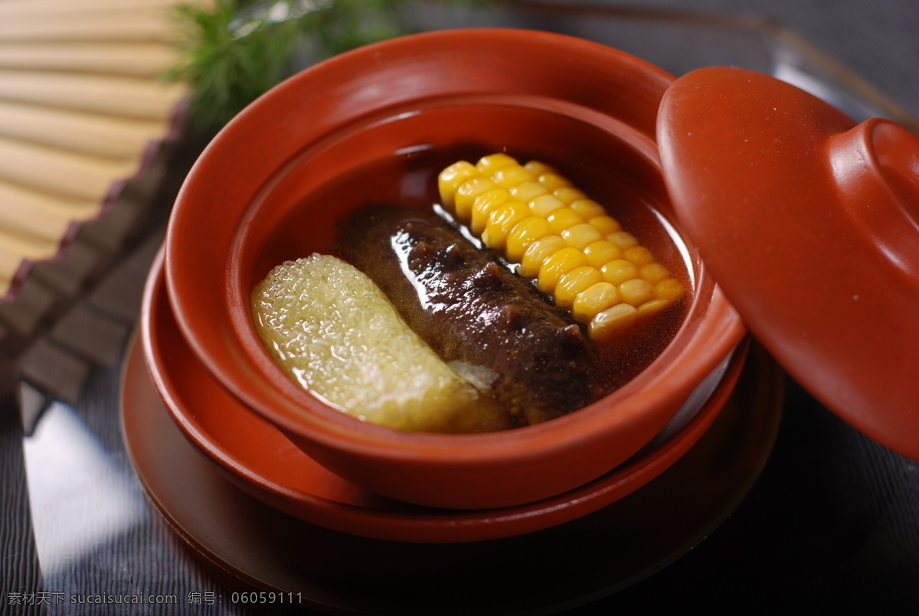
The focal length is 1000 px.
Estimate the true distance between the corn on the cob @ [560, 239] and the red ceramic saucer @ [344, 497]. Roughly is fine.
80 mm.

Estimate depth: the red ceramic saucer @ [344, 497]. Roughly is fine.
207 mm.

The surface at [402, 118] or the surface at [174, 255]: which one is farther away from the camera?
The surface at [402, 118].

